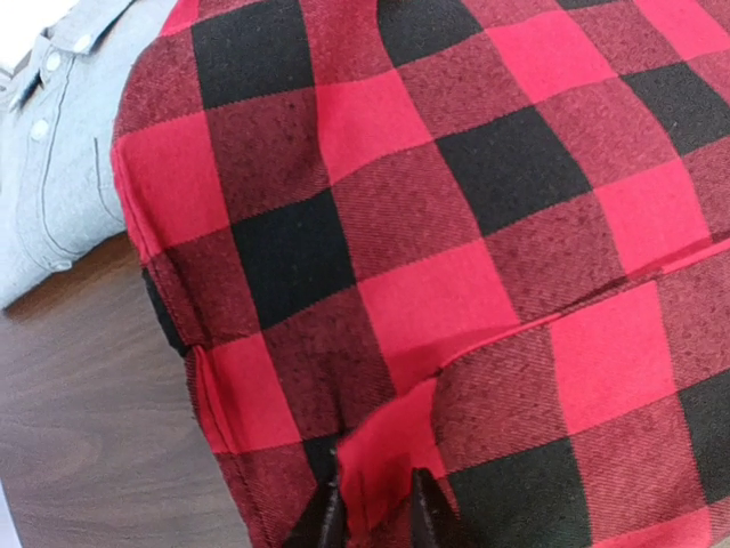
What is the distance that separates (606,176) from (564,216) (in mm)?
22

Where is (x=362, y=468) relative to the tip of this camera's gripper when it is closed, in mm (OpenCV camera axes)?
(-5, 2, 14)

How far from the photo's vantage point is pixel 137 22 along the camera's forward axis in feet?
0.45

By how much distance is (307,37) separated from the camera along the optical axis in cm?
11.1

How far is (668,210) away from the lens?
10.0cm

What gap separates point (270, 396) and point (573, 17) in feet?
0.62

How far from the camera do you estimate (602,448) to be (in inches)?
3.71

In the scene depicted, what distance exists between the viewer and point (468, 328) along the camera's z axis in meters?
0.11

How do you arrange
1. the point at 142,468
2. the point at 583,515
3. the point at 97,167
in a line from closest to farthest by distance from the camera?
the point at 583,515 < the point at 97,167 < the point at 142,468

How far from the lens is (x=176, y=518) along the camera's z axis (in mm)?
130

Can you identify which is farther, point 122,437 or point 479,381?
point 122,437

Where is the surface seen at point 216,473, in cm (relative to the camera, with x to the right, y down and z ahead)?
(-6.2, 7.3, 12.9)

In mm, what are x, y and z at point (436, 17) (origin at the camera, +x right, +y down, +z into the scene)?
(26, -112, 132)

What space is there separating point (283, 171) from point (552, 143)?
0.298 ft

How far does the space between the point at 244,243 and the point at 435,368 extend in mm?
74

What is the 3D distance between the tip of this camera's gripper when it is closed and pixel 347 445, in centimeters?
1.9

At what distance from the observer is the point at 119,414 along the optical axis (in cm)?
14.4

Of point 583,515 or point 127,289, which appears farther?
point 127,289

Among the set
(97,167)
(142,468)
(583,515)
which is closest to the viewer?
(583,515)

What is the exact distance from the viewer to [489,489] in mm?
101

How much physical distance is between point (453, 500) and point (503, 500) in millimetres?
15

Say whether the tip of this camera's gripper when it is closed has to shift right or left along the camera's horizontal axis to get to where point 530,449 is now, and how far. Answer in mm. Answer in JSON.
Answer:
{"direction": "right", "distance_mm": 45}

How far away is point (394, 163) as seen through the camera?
12.2cm

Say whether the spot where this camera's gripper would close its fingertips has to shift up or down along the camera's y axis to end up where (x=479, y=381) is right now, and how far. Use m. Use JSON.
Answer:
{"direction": "up", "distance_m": 0.026}

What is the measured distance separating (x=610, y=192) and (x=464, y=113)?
5.6 centimetres

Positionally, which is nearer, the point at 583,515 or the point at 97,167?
the point at 583,515

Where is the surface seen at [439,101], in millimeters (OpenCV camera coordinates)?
(23, -66, 126)
